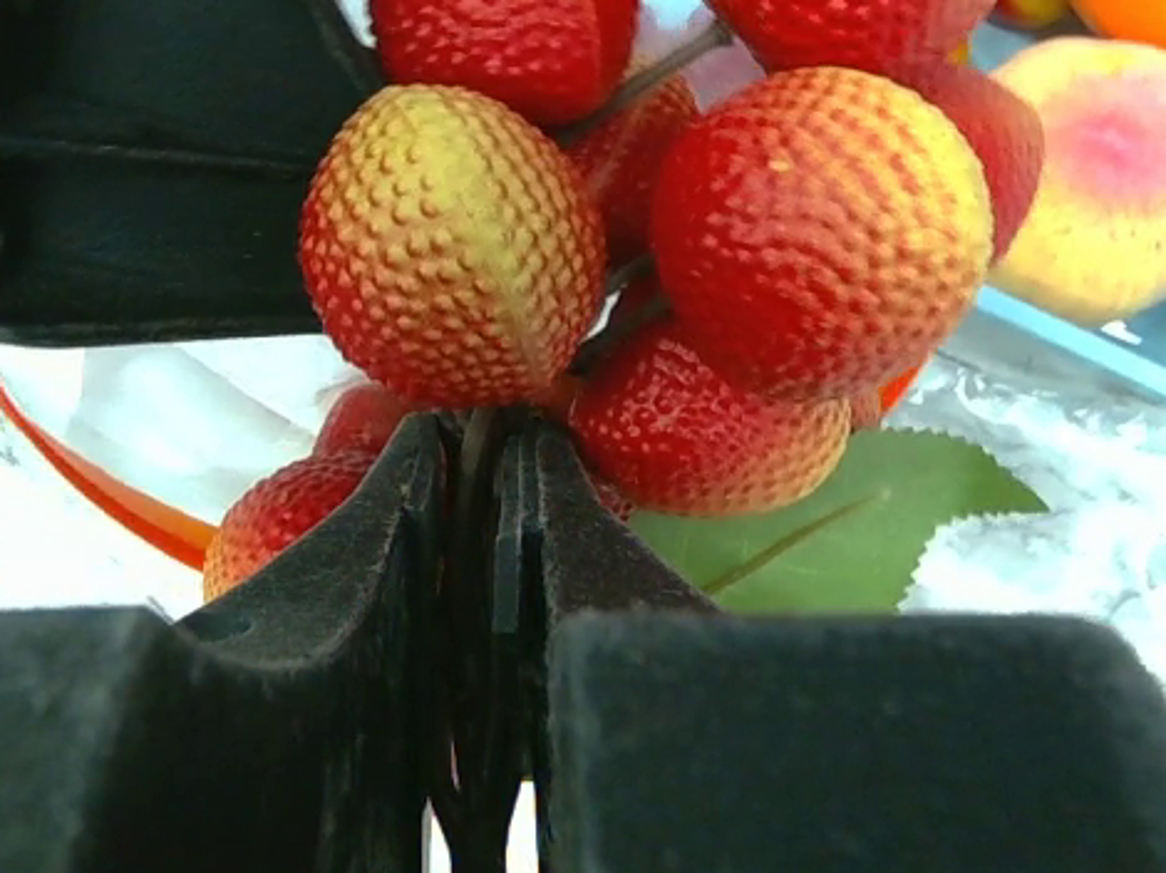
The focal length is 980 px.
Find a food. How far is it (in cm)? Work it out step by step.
Location: (1125, 221)
Edges: (1112, 319), (1119, 44)
Size in pixels = √((1119 − 1112)² + (319 − 44)²) = 275 px
Actual size ≈ 7.1 cm
Depth = focal length × actual size / size in pixels = 980 × 7.1 / 275 = 25.3 cm
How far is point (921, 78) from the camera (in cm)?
11.4
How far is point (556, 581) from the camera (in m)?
0.083
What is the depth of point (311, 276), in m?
0.119
